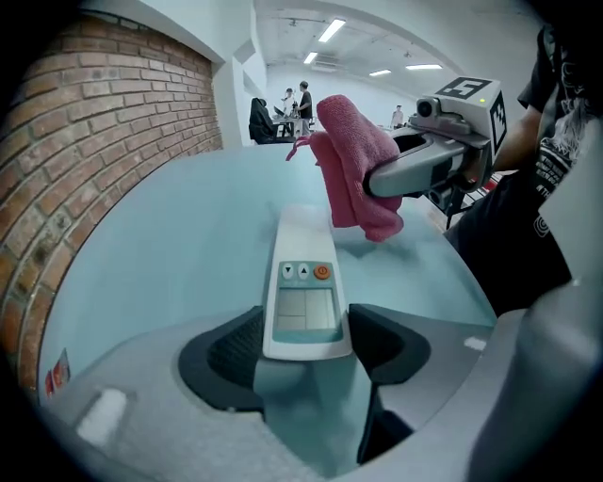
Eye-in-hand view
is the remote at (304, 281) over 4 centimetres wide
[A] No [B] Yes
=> B
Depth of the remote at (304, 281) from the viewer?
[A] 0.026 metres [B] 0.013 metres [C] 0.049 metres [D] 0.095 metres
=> D
